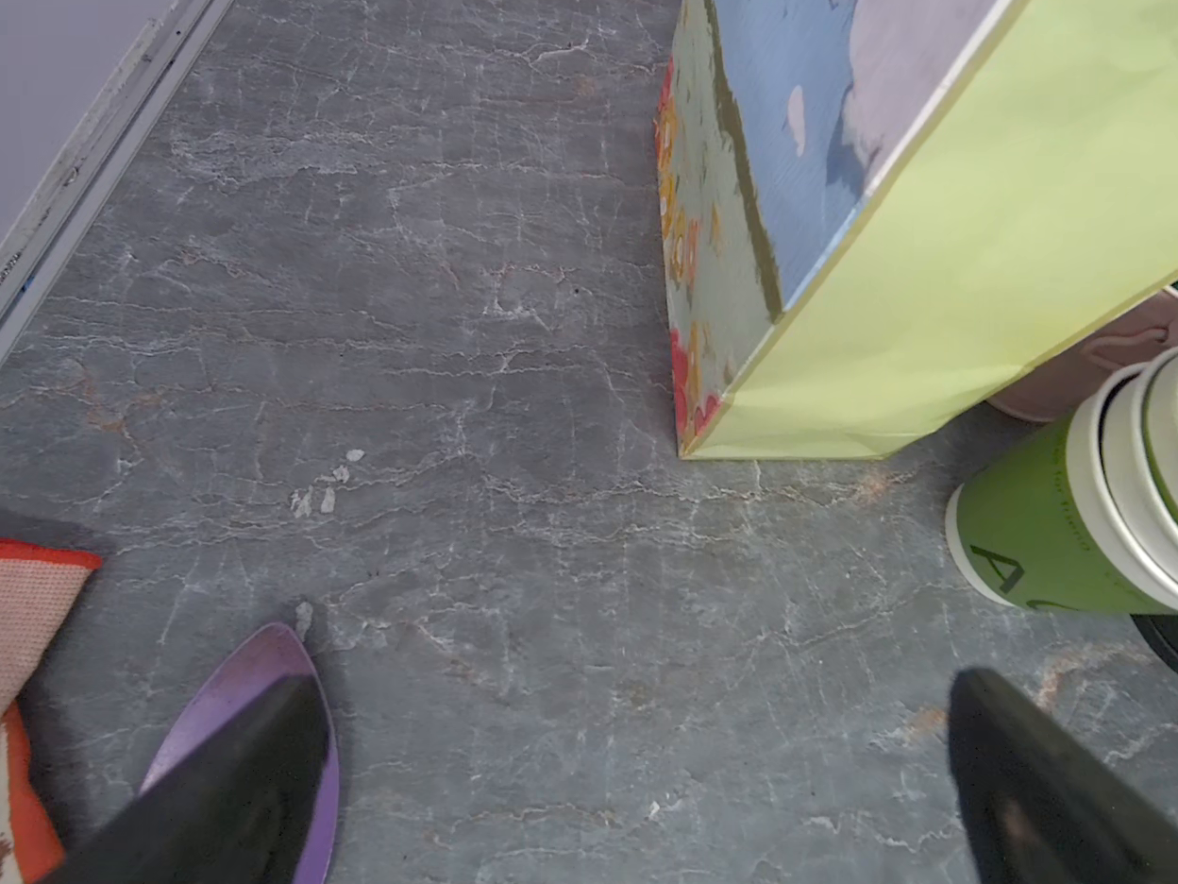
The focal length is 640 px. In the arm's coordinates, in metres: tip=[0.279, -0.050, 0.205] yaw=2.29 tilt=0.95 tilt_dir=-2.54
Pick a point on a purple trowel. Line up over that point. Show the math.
Purple trowel: pixel (275, 656)
Where the gripper would land: (540, 711)
Gap right in the picture: about -0.104 m
Gap up in the picture: about 0.018 m
Picture right, in the arm's axes = (cos(yaw), sin(yaw)) = (cos(2.29), sin(2.29)) = (-0.659, 0.752)
Picture up, in the arm's axes = (-sin(yaw), cos(yaw)) = (-0.752, -0.659)
Move = gap right * picture right + gap up * picture up = -0.104 * (-0.659, 0.752) + 0.018 * (-0.752, -0.659) = (0.055, -0.090) m
New position = tip + move = (0.279, -0.050) + (0.055, -0.090) = (0.334, -0.140) m
Length of the move = sqrt(0.055^2 + (-0.090)^2) = 0.105 m
Lined up to begin with (within 0.02 m)? 0.105 >= 0.02, so no
